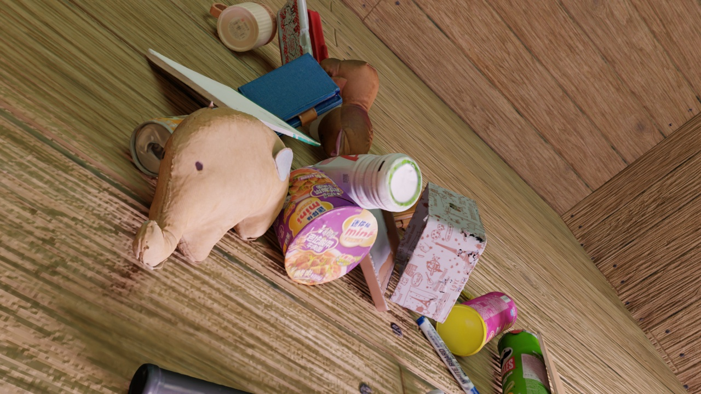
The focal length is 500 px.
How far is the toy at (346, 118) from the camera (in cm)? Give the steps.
Opposite edges: (350, 59), (345, 154)
True span ≈ 16.4 cm
Span in pixels = √((350 - 345)² + (154 - 59)²) = 95 px
Depth = focal length × true span / span in pixels = 500 × 16.4 / 95 = 86.3 cm
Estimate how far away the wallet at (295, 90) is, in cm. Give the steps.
Opposite edges: (242, 95), (315, 59)
True span ≈ 12.6 cm
Span in pixels = √((315 - 242)² + (95 - 59)²) = 81 px
Depth = focal length × true span / span in pixels = 500 × 12.6 / 81 = 77.8 cm
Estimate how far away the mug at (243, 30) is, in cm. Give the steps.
Opposite edges: (216, 27), (277, 27)
True span ≈ 11.0 cm
Span in pixels = 277 - 216 = 61 px
Depth = focal length × true span / span in pixels = 500 × 11.0 / 61 = 90.2 cm
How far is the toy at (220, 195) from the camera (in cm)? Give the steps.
Opposite edges: (242, 112), (193, 262)
True span ≈ 14.2 cm
Span in pixels = √((242 - 193)² + (262 - 112)²) = 158 px
Depth = focal length × true span / span in pixels = 500 × 14.2 / 158 = 44.9 cm
